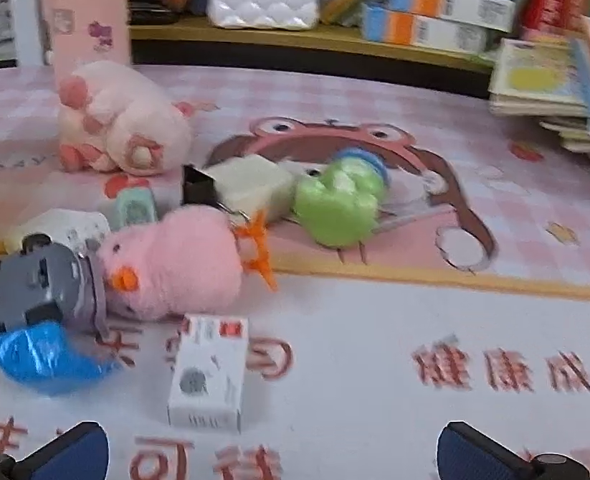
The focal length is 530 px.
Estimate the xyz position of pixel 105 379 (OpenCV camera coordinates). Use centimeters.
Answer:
(-8.8, 6.4, 23.3)

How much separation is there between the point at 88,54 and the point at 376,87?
0.312 meters

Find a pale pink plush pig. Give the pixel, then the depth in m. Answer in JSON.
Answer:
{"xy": [115, 125], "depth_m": 0.354}

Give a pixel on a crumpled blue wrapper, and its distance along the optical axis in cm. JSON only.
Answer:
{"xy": [41, 358], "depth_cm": 19.5}

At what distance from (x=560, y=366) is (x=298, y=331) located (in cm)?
14.6

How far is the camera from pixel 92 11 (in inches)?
18.71

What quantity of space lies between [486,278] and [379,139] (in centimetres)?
19.2

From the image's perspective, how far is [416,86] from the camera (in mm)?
628

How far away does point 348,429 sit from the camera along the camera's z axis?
0.732ft

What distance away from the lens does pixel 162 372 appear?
9.46 inches

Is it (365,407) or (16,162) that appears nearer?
(365,407)

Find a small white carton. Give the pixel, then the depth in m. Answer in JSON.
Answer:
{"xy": [210, 372], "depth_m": 0.224}

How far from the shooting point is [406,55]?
1.988 ft

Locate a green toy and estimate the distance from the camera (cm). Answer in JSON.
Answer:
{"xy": [340, 199], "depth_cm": 30.5}

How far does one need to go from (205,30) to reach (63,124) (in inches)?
11.71

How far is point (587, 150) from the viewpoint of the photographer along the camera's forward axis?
1.499 ft

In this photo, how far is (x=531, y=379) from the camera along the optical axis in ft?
0.831

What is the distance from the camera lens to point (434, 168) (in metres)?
0.434

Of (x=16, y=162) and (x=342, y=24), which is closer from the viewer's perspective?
(x=16, y=162)

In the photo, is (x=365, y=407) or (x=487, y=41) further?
(x=487, y=41)

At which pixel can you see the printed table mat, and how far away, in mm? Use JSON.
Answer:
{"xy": [502, 325], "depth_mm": 286}

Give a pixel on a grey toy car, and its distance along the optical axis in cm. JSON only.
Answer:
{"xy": [37, 288], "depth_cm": 21.5}

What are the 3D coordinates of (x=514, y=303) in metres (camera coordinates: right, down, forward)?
(0.132, 0.035, 0.302)
